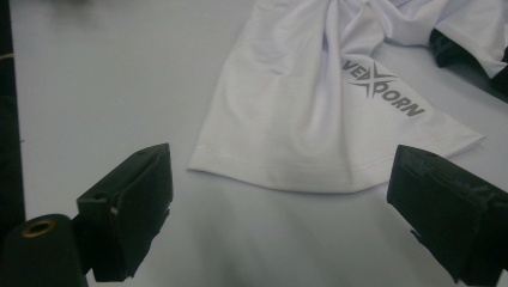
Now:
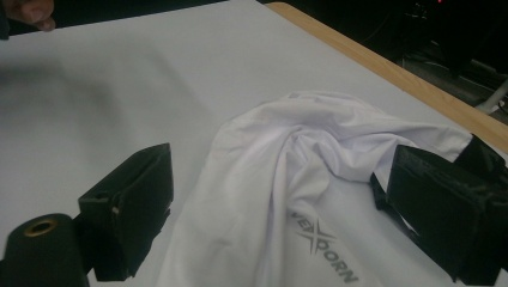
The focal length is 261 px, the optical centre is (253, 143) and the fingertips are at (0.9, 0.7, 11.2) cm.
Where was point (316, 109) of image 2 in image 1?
out of view
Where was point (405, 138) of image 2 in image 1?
out of view
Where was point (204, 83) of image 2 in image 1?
out of view
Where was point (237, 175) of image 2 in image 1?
[285, 27]
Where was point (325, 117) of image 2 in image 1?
out of view
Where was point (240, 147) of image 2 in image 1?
[286, 4]
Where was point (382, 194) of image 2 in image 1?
[449, 43]
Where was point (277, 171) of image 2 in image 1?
[329, 14]
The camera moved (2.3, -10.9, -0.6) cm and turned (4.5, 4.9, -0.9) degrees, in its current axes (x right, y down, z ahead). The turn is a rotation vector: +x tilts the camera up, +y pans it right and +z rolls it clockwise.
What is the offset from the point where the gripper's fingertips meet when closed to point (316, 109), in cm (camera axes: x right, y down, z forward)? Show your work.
Match in image 1: out of view, so can't triangulate
Depth ≈ 26.7 cm
Right of the camera = (x − centre x) × depth / focal length = (316 − 253) × 26.7 / 261 = 6.4 cm
Down from the camera = (y − centre y) × depth / focal length = (109 − 143) × 26.7 / 261 = -3.5 cm
Offset = (right, down, depth) − fingertips = (6.4, -3.5, 26.7) − (0.9, 0.7, 11.2) = (5.5, -4.2, 15.5) cm
Between the fingers? no
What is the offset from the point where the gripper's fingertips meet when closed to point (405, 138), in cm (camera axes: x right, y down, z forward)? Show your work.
Match in image 1: out of view, so can't triangulate
Depth ≈ 24.9 cm
Right of the camera = (x − centre x) × depth / focal length = (405 − 253) × 24.9 / 261 = 14.5 cm
Down from the camera = (y − centre y) × depth / focal length = (138 − 143) × 24.9 / 261 = -0.5 cm
Offset = (right, down, depth) − fingertips = (14.5, -0.5, 24.9) − (0.9, 0.7, 11.2) = (13.6, -1.2, 13.7) cm
Between the fingers? no
